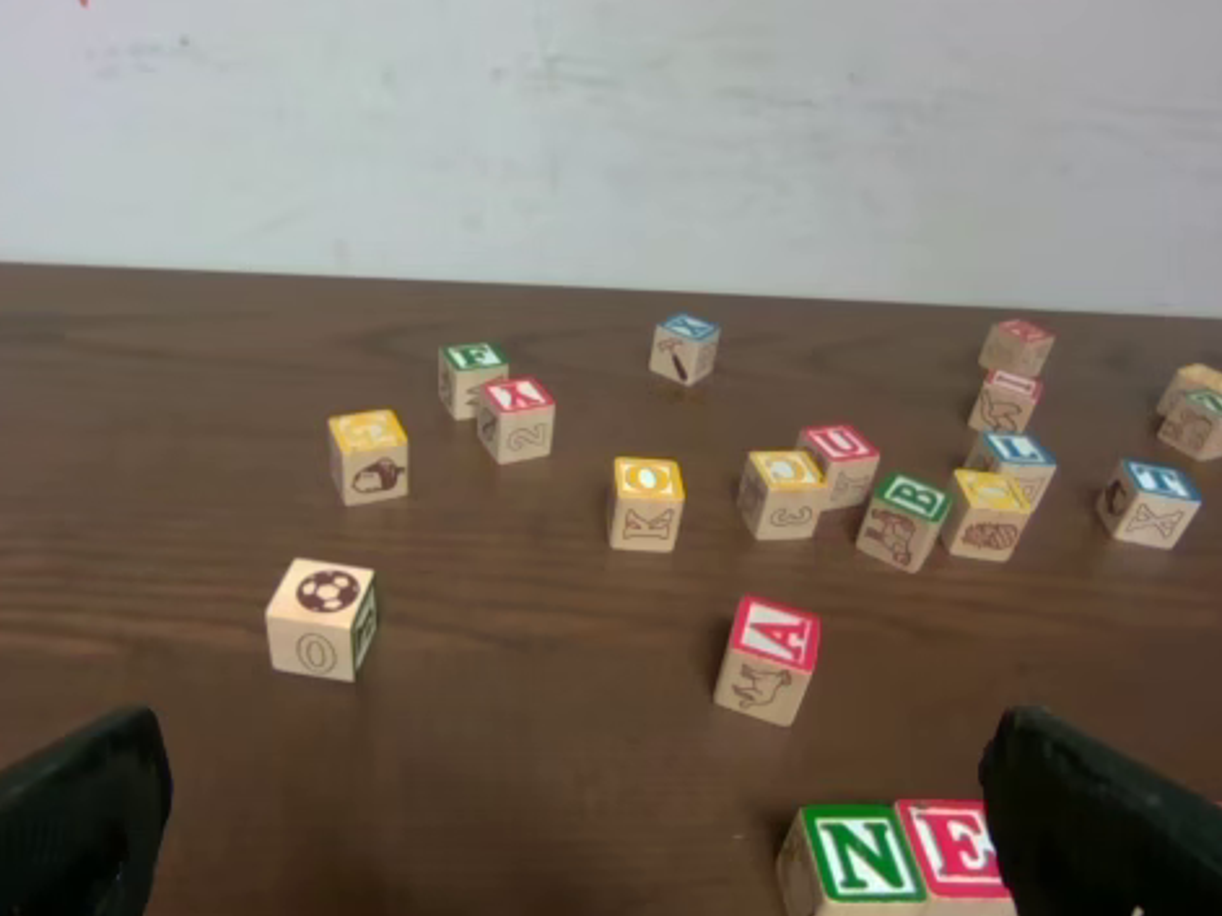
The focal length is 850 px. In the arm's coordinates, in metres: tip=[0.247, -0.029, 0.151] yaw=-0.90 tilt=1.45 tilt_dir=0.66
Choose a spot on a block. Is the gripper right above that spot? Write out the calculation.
Block: at (323, 608)
Where the gripper would land: below the picture
Error right in the picture ≈ -0.069 m
Error up in the picture ≈ 0.151 m
Picture right, in the arm's axes = (cos(yaw), sin(yaw)) = (cos(-0.90), sin(-0.90)) = (0.622, -0.783)
Picture up, in the arm's axes = (-sin(yaw), cos(yaw)) = (0.783, 0.622)
Move = error right · picture right + error up · picture up = -0.069 · (0.622, -0.783) + 0.151 · (0.783, 0.622) = (0.075, 0.148) m
New position = tip + move = (0.247, -0.029) + (0.075, 0.148) = (0.322, 0.119) m
Distance to move = √(0.075² + 0.148²) = 0.166 m
Lined up (within 0.02 m)? 0.166 ≥ 0.02, so no
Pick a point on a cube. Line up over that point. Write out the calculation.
Cube: at (369, 439)
Where the gripper would land: below the picture
Error right in the picture ≈ -0.073 m
Error up in the picture ≈ 0.255 m
Picture right, in the arm's axes = (cos(yaw), sin(yaw)) = (cos(-0.90), sin(-0.90)) = (0.622, -0.783)
Picture up, in the arm's axes = (-sin(yaw), cos(yaw)) = (0.783, 0.622)
Move = error right · picture right + error up · picture up = -0.073 · (0.622, -0.783) + 0.255 · (0.783, 0.622) = (0.154, 0.216) m
New position = tip + move = (0.247, -0.029) + (0.154, 0.216) = (0.401, 0.187) m
Distance to move = √(0.154² + 0.216²) = 0.265 m
Lined up already (within 0.02 m)? 0.265 ≥ 0.02, so no
